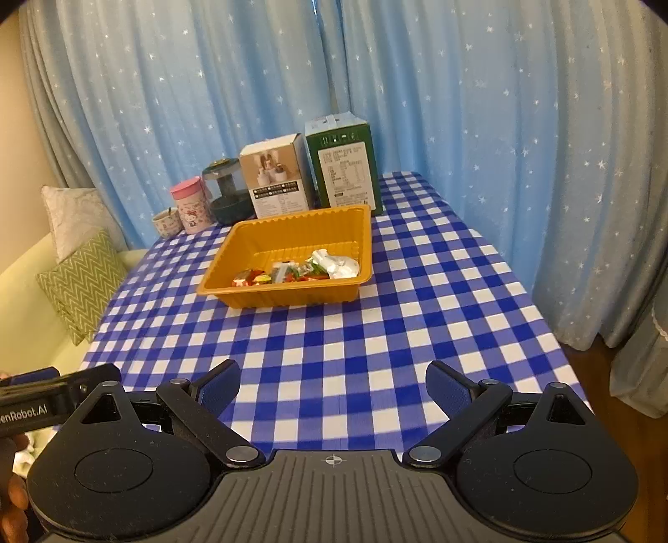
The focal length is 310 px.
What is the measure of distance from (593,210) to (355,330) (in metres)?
0.919

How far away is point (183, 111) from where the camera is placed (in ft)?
2.874

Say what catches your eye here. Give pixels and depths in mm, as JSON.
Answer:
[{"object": "green carton", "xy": [345, 167], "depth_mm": 591}, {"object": "orange plastic tray", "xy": [251, 234], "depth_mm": 608}, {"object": "white box", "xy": [278, 182], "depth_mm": 688}]

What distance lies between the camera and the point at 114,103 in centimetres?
89.9

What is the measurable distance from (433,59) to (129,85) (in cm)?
107.9

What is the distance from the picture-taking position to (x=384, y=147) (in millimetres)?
829

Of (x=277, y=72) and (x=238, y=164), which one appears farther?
(x=277, y=72)

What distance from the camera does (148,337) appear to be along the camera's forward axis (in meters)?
0.495

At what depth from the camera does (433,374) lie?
4.60 inches

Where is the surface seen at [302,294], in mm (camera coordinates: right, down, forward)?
(-45, 7, 457)

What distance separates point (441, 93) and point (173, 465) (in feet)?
3.086

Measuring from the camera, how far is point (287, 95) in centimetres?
73.9

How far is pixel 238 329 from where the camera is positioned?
1.544 ft

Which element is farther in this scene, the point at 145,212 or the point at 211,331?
the point at 145,212

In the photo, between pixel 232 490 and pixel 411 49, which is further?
pixel 411 49

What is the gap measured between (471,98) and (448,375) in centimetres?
88.8

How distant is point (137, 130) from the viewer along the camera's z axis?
36.84 inches

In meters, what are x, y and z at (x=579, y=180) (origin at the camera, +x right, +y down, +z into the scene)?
(0.769, -0.340, 0.703)
